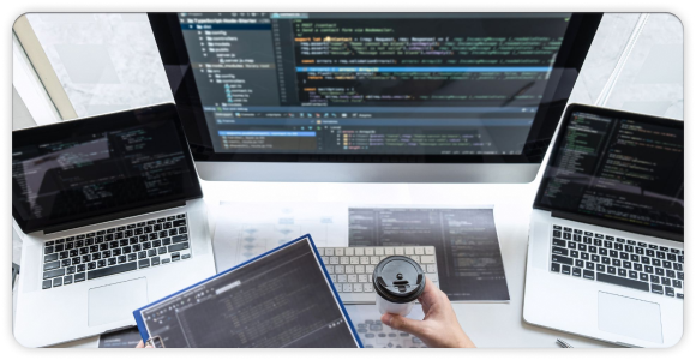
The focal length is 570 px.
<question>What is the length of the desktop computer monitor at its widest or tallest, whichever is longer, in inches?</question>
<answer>24.8 inches</answer>
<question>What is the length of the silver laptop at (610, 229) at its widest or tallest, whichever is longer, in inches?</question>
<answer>16.0 inches</answer>
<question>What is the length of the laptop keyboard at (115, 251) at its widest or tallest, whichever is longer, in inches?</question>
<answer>10.7 inches</answer>
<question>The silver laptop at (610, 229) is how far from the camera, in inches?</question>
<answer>41.8 inches</answer>
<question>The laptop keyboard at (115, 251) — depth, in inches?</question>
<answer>41.0 inches</answer>
